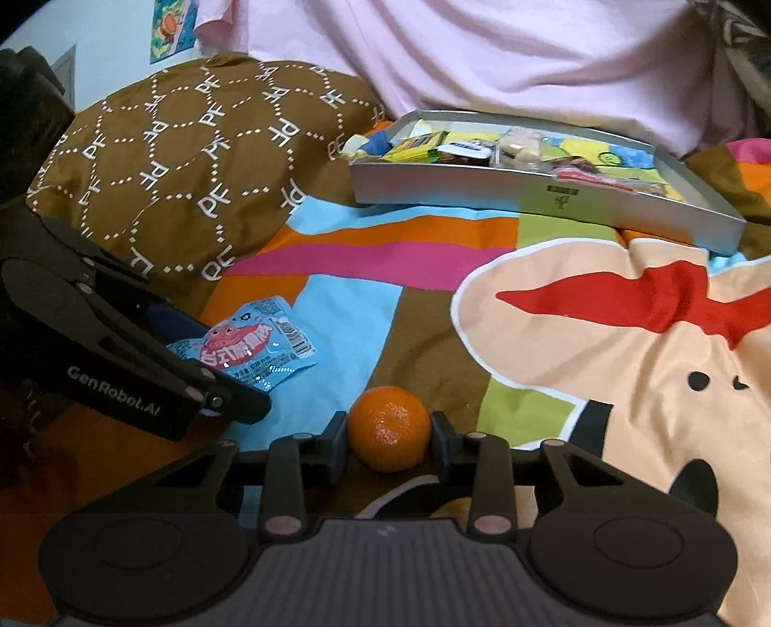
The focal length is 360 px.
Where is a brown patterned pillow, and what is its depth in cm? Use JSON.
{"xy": [192, 159], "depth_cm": 27.6}
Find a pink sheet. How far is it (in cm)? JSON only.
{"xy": [482, 52], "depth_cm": 35.9}
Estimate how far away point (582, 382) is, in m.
0.165
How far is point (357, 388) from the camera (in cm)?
18.2
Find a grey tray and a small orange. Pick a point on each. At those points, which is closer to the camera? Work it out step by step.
Grey tray: pixel (530, 200), depth ≈ 23.5 cm
Small orange: pixel (389, 426), depth ≈ 12.1 cm
Depths: 12.1 < 23.5
Closer: small orange
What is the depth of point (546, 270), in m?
0.204
